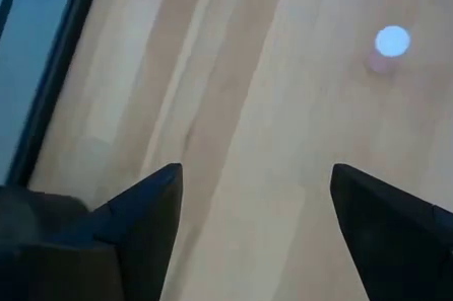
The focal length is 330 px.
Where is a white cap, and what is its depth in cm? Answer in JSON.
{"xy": [393, 38], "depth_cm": 27.7}
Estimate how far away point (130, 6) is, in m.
0.420
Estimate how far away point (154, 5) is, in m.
0.411
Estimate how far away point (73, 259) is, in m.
0.049
